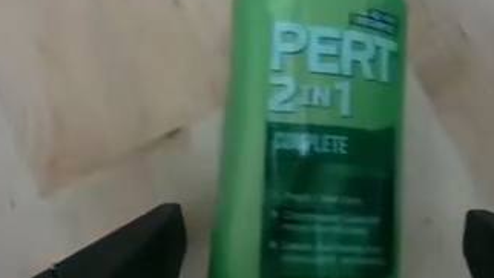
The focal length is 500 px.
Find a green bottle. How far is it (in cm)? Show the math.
Pixel: (312, 123)
Edge pixels: (224, 129), (401, 133)
Apparent size = √((401 − 224)² + (133 − 129)²) = 177 px
Real size ≈ 3.2 cm
Distance from the camera = focal length × real size / apparent size = 500 × 3.2 / 177 = 9.0 cm
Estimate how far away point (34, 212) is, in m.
0.100
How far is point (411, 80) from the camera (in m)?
0.116
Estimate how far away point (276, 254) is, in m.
0.080
